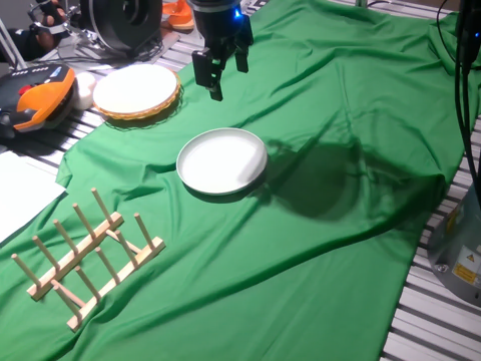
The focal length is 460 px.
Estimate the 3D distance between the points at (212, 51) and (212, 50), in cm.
0.2
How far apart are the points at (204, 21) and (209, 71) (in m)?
0.08
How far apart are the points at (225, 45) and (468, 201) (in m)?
0.46
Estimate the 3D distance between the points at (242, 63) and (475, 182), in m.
0.46
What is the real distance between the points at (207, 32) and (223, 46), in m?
0.04
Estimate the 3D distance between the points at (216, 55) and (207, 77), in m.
0.04
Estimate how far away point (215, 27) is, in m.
0.72
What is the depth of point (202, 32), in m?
0.73
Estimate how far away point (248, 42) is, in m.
0.83
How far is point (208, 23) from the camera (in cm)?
71.3
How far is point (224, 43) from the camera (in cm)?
76.2
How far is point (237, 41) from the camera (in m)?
0.78
